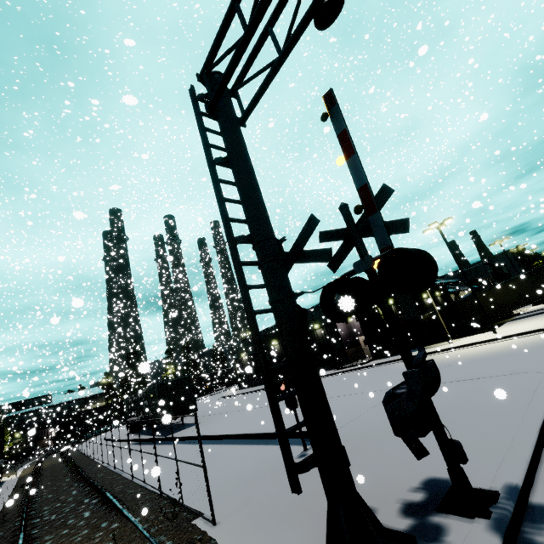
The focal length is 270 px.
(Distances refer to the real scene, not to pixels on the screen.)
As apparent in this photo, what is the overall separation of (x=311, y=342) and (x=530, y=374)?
90.3ft

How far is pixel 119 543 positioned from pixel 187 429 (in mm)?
15306

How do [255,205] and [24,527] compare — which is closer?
[255,205]

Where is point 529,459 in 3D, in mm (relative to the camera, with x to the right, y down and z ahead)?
(4243, 3093, 4488)

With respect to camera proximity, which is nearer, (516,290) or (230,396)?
(516,290)

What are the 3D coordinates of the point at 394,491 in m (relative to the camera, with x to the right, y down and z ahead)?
(2.13, 3.81, 4.72)

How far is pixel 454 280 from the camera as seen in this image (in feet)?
112

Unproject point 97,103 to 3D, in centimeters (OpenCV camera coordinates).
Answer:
(-267, -258, 415)

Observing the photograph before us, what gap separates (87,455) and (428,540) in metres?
28.1

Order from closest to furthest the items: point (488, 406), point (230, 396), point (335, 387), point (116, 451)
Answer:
point (488, 406)
point (335, 387)
point (116, 451)
point (230, 396)

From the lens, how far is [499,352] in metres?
15.2

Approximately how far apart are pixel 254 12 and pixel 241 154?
83.3 inches

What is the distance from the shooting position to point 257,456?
10180 millimetres

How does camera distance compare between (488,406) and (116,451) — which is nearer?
(488,406)

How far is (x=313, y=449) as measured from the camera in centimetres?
386

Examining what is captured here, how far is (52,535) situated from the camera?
7.48 metres

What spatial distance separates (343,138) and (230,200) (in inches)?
101

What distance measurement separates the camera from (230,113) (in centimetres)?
570

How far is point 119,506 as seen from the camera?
298 inches

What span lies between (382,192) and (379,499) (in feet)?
17.5

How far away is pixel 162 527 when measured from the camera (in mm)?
5824

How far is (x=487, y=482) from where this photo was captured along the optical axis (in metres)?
4.25

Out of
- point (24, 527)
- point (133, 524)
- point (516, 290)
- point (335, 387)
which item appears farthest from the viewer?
point (516, 290)
